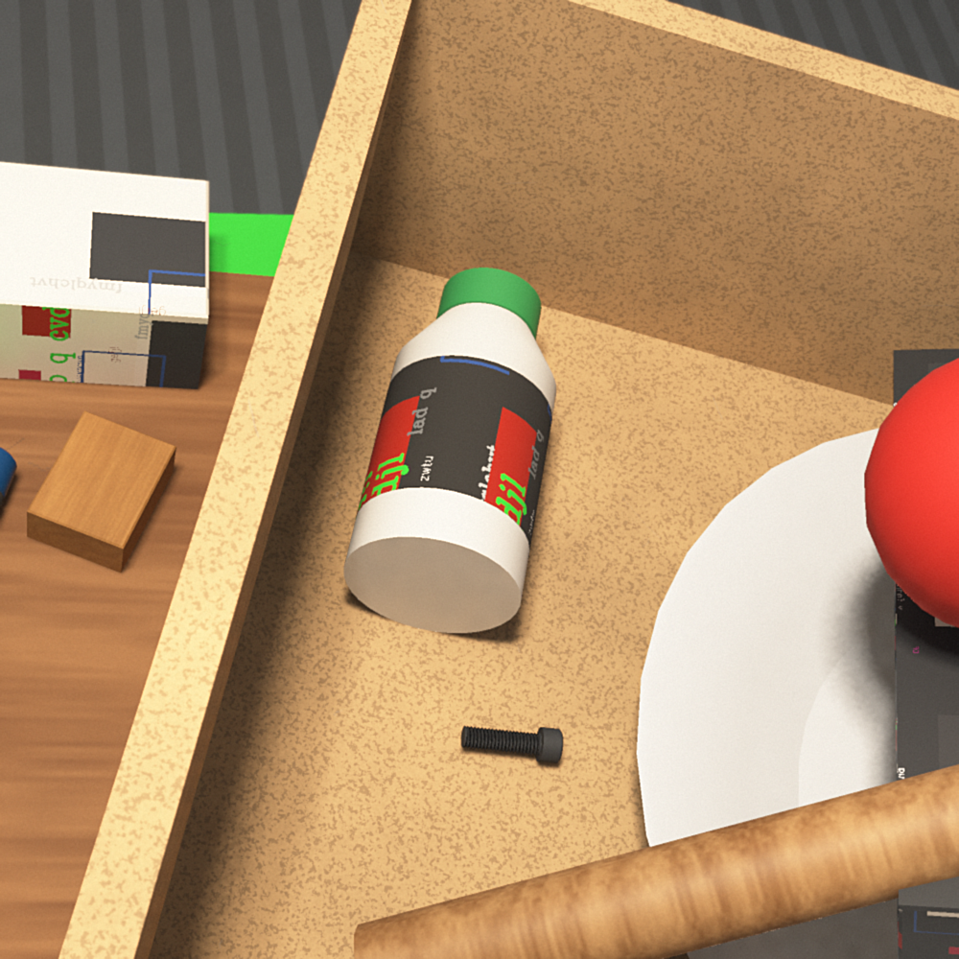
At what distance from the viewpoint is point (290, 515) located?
1.467 feet

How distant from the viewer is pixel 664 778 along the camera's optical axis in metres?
0.406

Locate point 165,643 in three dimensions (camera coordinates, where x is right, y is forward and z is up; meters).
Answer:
(-0.057, 0.290, -0.030)

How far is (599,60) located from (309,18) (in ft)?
4.837

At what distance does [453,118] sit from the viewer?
0.451 meters

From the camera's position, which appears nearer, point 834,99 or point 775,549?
point 834,99

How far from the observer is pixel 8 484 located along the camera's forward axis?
0.425 metres

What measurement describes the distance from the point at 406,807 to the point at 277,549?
81 mm

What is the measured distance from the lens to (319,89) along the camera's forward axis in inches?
69.53

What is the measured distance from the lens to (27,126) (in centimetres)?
164.2

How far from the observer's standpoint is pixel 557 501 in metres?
0.471

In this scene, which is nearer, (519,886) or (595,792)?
(519,886)

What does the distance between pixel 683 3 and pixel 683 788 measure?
5.684 ft

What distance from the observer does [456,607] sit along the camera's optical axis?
0.425 metres

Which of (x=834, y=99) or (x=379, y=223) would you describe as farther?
(x=379, y=223)

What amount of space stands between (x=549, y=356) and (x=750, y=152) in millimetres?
94

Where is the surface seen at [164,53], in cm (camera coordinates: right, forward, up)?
(-34.4, 174.1, 46.6)

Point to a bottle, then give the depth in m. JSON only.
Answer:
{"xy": [457, 463], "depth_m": 0.412}
